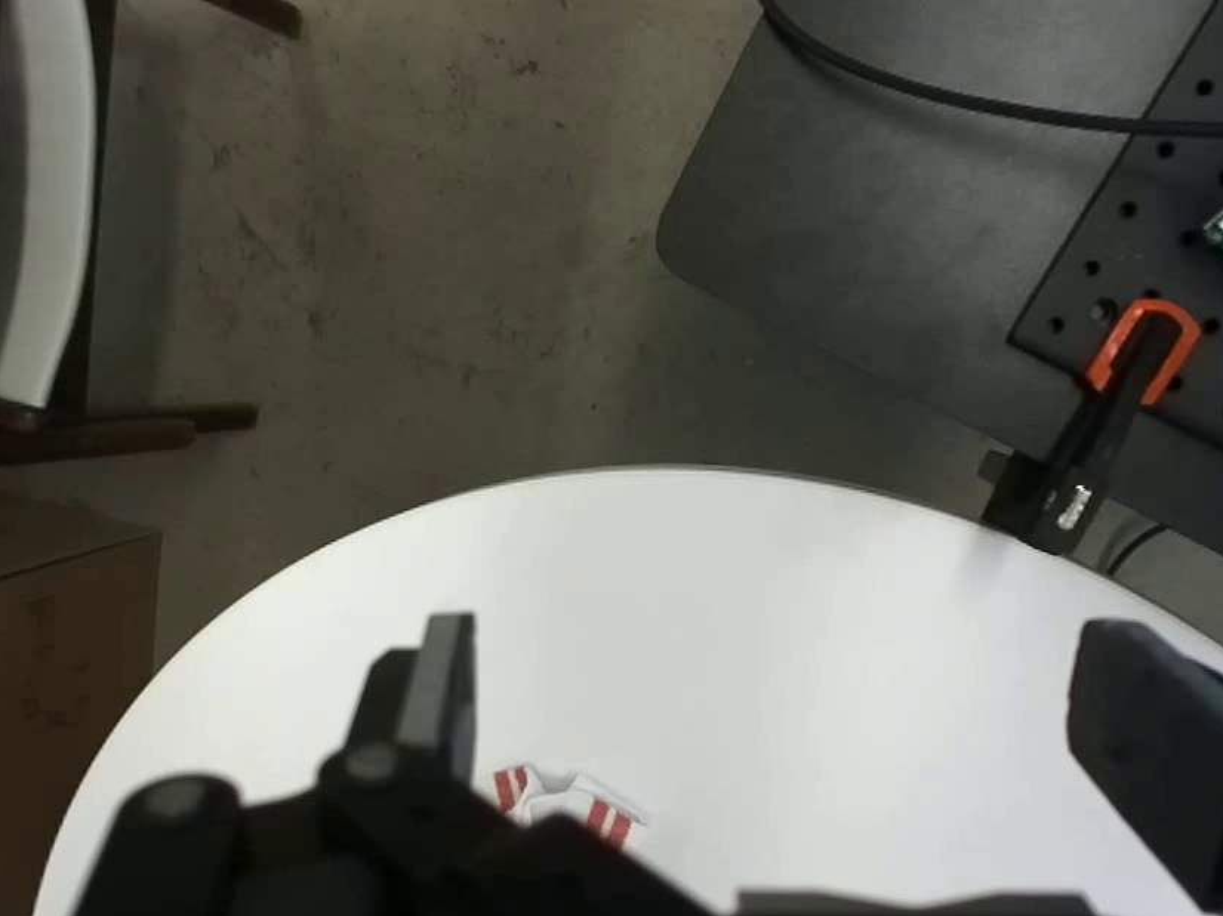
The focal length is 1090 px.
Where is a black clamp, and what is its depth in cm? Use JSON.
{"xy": [1053, 496], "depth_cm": 46.6}
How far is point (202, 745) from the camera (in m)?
0.685
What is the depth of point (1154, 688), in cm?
14.1
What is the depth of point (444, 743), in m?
0.124
